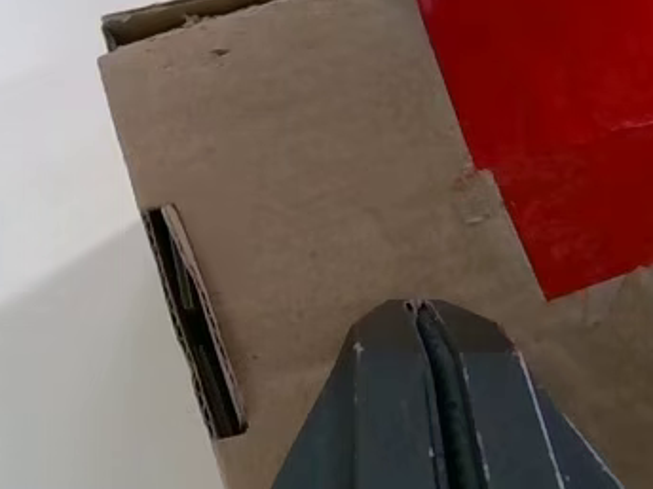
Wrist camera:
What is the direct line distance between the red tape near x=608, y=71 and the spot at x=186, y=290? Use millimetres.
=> roughly 72 millimetres
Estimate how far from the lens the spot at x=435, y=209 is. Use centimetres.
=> roughly 10.9 centimetres
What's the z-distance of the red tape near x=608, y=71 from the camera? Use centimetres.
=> roughly 11.4 centimetres
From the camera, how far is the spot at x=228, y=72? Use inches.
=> roughly 4.6 inches
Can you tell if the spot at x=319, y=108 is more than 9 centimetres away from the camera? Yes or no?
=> yes
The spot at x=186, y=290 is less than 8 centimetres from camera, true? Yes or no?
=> no
